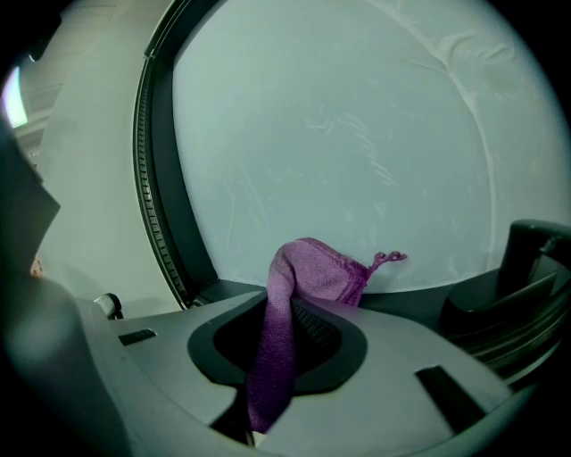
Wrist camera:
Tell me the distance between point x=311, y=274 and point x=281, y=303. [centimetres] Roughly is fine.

3

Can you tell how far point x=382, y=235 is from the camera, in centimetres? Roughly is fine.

9

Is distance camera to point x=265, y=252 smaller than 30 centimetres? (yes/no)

yes

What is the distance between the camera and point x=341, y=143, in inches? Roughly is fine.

3

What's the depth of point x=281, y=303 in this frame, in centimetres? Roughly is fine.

9

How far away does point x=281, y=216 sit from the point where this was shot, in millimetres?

135

